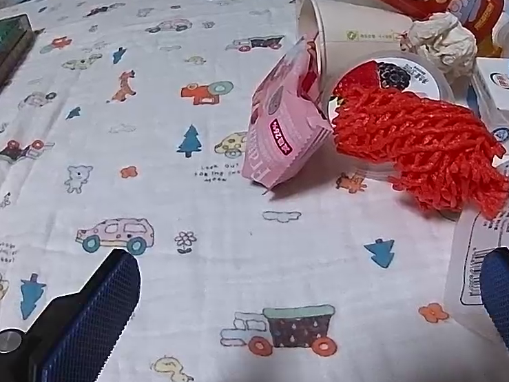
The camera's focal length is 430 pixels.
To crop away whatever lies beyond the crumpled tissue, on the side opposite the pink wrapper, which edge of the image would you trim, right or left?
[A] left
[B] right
B

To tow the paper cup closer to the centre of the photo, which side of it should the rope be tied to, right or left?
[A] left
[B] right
A

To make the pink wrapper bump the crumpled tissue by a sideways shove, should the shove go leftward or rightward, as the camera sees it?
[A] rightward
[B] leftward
A

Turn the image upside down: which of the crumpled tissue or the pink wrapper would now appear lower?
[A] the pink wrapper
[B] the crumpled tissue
B

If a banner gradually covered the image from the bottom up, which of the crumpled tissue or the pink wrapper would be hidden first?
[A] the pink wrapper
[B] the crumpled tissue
A

